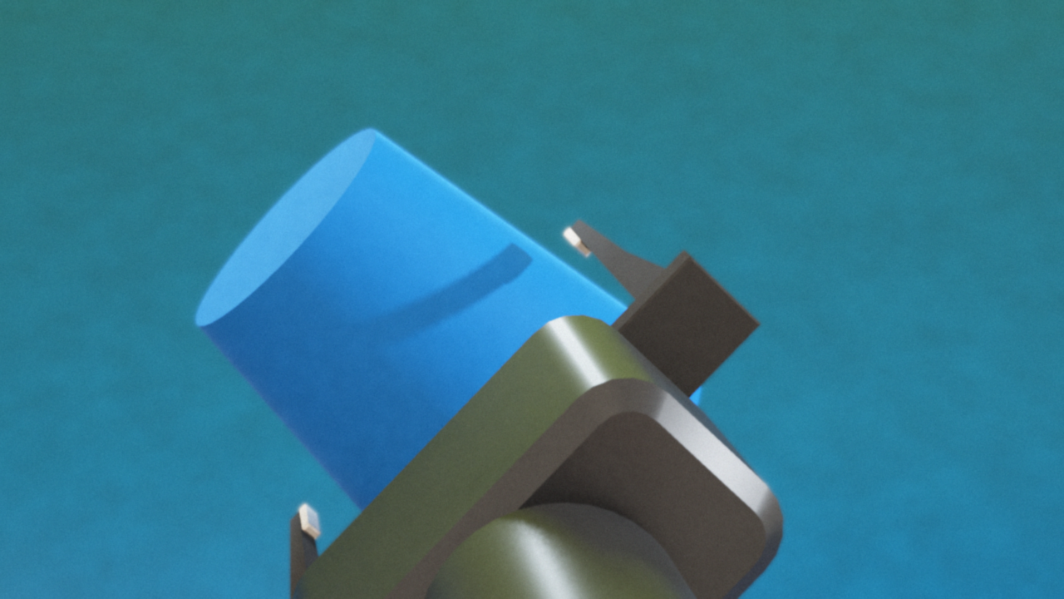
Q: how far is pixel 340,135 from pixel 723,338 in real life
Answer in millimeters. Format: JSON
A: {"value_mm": 2287}
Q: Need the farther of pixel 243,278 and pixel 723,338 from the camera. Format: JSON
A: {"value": "pixel 243,278"}
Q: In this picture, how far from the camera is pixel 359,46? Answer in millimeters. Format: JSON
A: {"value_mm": 2791}
